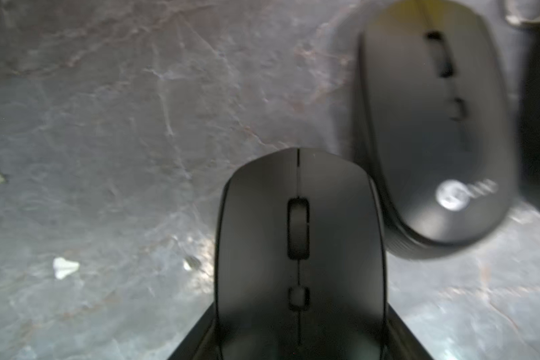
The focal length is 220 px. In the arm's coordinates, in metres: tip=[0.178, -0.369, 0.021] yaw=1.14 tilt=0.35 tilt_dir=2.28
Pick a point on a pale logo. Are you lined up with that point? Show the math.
Pale logo: at (452, 195)
Spot straight below the gripper: (295, 289)
Error right in the image ≈ 0.052 m
Error up in the image ≈ 0.047 m
Image right, in the arm's axes = (cos(yaw), sin(yaw)) = (cos(1.14), sin(1.14)) = (0.418, 0.909)
Image up, in the arm's axes = (-sin(yaw), cos(yaw)) = (-0.909, 0.418)
Move = error right × image right + error up × image up = 0.052 × (0.418, 0.909) + 0.047 × (-0.909, 0.418) = (-0.021, 0.067) m
Target = tip + move = (0.178, -0.369) + (-0.021, 0.067) = (0.157, -0.302) m
Distance to move = √((-0.021)² + 0.067²) = 0.070 m
Lined up (within 0.02 m)? 0.070 ≥ 0.02, so no
